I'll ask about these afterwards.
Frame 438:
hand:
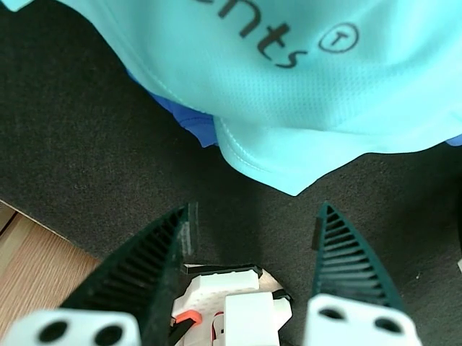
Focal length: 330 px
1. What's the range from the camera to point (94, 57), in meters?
Roughly 0.208 meters
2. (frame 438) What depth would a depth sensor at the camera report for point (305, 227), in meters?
Roughly 0.264 meters
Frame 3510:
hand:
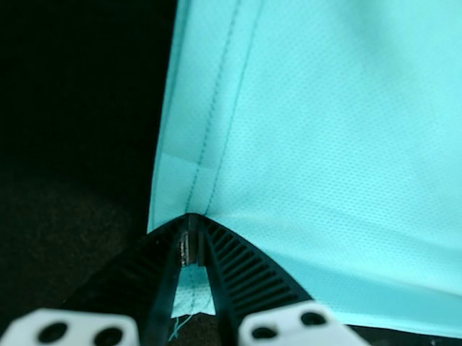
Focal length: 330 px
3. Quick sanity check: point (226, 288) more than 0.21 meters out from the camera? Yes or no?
No
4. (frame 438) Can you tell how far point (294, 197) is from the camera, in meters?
Roughly 0.251 meters
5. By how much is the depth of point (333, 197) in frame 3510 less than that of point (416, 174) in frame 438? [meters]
0.100 meters
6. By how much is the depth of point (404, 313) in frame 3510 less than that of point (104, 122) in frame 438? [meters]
0.056 meters
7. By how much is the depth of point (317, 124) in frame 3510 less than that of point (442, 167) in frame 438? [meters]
0.105 meters
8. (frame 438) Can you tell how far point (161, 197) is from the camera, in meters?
Roughly 0.254 meters
